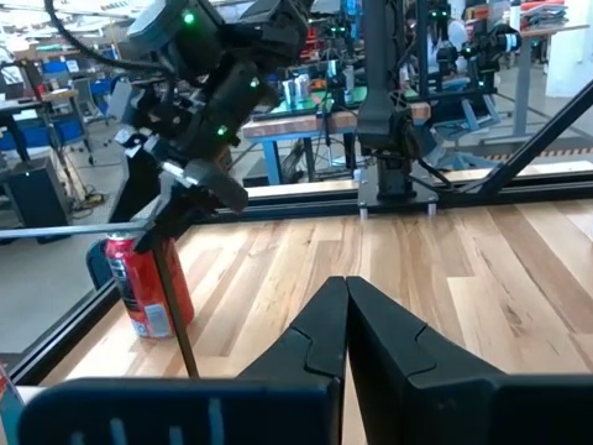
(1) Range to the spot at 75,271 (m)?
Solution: ~2.800 m
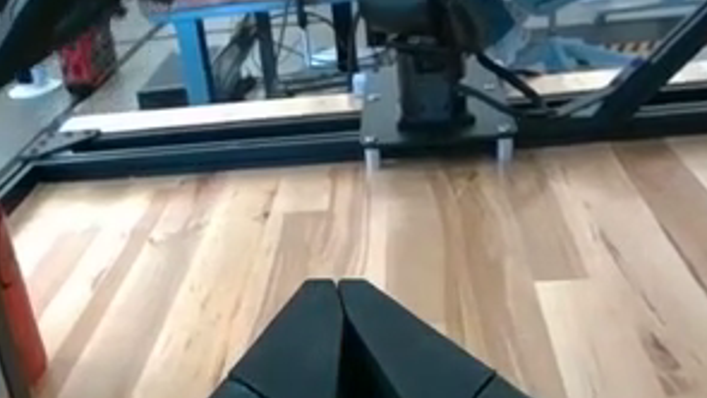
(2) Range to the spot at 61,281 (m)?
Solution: ~0.534 m
